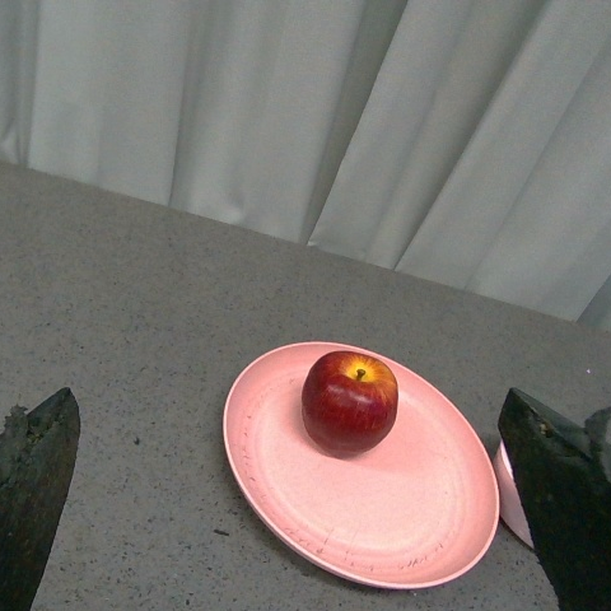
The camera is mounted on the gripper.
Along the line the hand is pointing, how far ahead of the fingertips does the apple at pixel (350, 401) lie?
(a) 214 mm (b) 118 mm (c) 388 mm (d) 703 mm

(a) 214 mm

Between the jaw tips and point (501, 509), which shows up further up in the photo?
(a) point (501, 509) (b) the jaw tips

(b) the jaw tips

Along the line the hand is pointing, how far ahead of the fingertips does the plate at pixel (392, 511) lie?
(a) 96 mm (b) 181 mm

(b) 181 mm

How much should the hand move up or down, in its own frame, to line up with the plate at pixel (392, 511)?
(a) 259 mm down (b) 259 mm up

(a) 259 mm down

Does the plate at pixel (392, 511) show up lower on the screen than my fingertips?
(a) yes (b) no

(a) yes

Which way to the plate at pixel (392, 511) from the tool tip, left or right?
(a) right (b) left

(a) right

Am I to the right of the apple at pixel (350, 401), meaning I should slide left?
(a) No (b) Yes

(a) No

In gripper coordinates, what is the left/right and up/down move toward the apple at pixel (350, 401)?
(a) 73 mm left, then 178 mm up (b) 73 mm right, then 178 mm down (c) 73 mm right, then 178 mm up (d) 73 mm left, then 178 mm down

(b) 73 mm right, then 178 mm down

